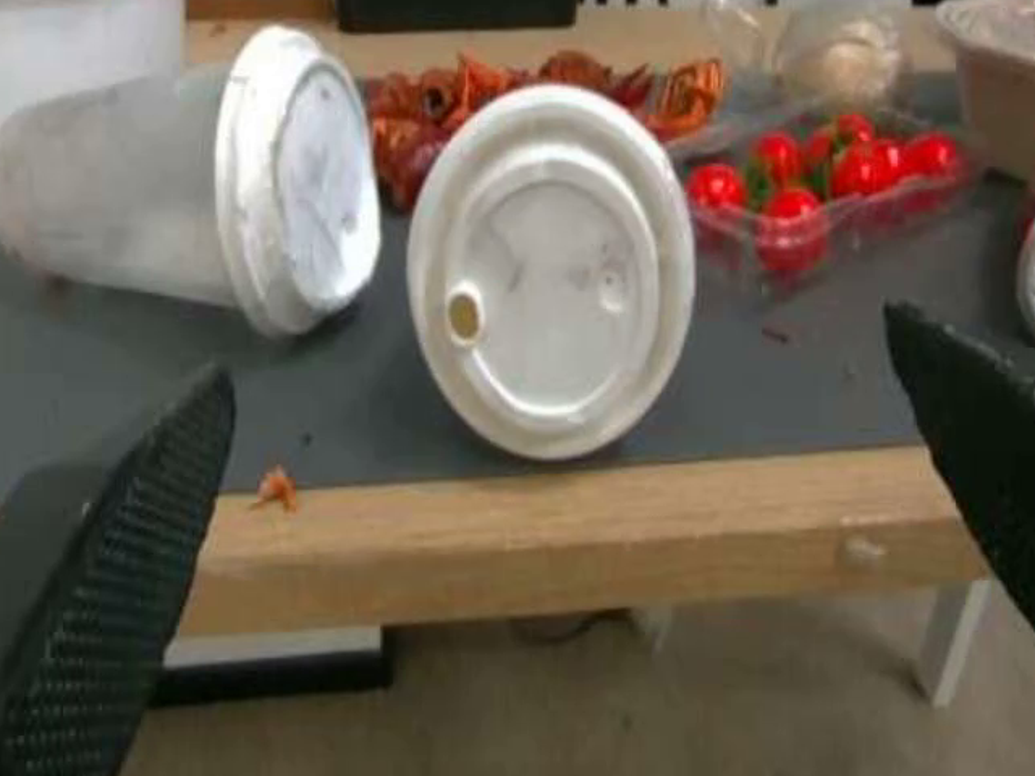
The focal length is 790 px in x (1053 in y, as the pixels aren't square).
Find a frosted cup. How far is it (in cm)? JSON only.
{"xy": [217, 183], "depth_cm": 26.6}
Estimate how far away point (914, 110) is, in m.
0.57
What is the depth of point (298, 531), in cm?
24.3
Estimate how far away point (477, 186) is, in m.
0.23
